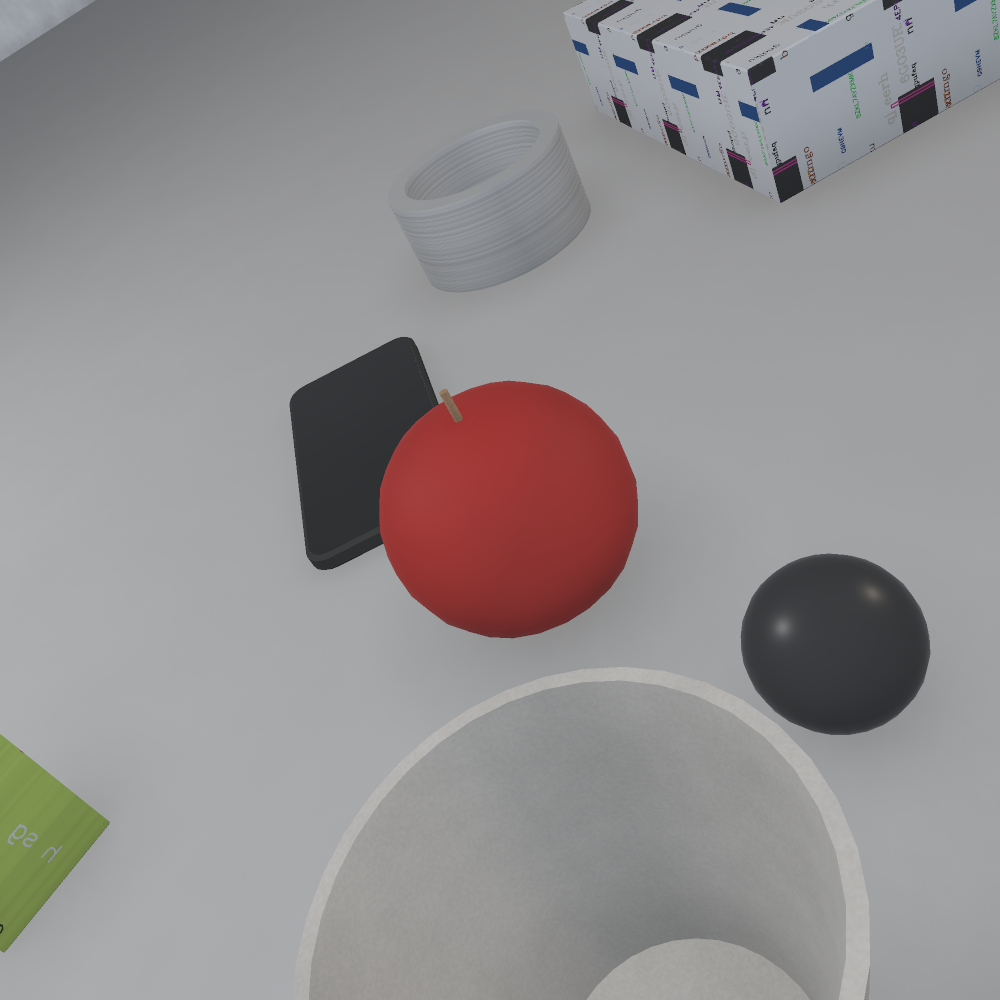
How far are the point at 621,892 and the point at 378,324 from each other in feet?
1.203

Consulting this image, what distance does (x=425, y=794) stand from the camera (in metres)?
0.183

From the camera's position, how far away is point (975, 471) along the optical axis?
0.924ft

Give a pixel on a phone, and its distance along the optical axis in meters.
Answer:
(353, 445), 0.419 meters

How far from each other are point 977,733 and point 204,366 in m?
0.466

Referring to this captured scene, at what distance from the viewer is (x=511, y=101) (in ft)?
2.278

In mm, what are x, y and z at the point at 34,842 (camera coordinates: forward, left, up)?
(302, 144, -106)

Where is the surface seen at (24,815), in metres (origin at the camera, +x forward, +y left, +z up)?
(0.299, 0.146, -0.097)

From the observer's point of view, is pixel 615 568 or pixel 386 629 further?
pixel 386 629

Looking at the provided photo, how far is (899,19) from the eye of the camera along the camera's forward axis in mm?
408

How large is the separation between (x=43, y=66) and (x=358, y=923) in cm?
255.2

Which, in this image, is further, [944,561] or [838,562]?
[944,561]

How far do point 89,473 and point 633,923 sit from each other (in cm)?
41.7

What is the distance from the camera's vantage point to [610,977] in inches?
8.47

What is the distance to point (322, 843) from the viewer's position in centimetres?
28.0

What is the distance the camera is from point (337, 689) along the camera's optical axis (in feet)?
1.064

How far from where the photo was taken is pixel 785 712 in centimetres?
22.7

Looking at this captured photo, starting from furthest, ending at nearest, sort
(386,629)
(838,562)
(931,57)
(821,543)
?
(931,57) → (386,629) → (821,543) → (838,562)
